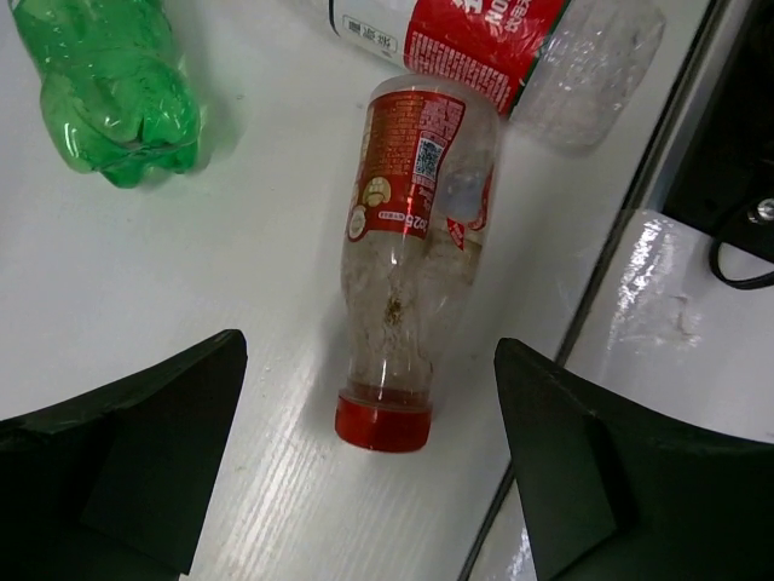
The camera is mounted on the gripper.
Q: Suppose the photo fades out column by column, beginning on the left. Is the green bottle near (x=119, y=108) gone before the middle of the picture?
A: yes
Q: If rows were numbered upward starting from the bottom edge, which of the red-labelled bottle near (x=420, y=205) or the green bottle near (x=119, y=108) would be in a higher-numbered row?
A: the green bottle
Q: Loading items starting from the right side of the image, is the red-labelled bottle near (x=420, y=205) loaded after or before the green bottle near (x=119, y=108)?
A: before
